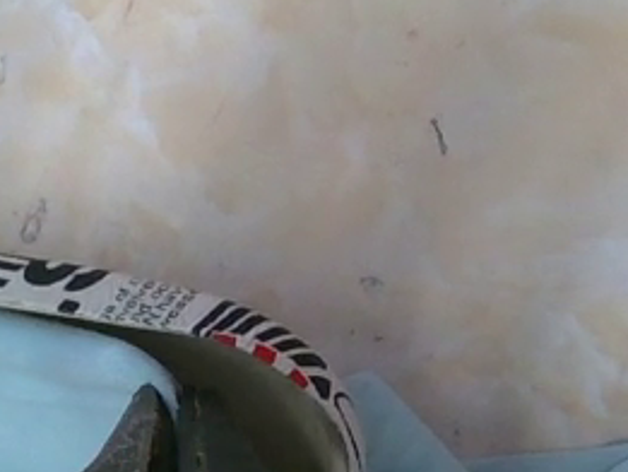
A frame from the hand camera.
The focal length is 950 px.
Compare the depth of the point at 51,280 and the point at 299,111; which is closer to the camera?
the point at 51,280

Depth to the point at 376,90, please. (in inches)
approx. 7.4 inches

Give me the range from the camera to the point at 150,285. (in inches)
approx. 5.8 inches

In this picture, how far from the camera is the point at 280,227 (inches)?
approx. 7.5 inches

